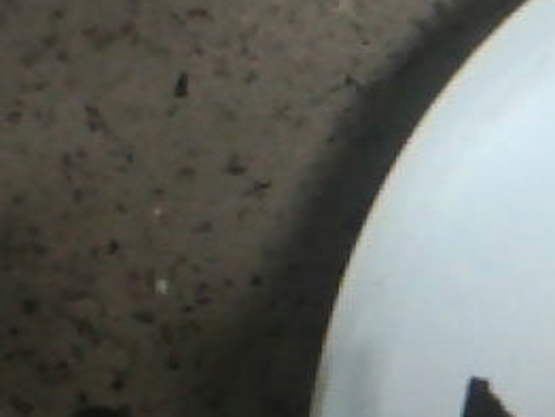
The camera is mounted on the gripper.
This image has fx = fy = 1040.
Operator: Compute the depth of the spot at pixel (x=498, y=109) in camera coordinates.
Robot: 15.3 centimetres.
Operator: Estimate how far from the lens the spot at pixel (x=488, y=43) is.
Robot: 14.7 centimetres.
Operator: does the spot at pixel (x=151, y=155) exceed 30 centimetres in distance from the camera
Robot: No.
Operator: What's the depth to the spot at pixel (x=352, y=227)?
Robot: 15.2 centimetres.
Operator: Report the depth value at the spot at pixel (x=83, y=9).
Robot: 14.6 centimetres.
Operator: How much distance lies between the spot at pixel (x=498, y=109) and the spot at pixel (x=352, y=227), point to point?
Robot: 2.8 centimetres.
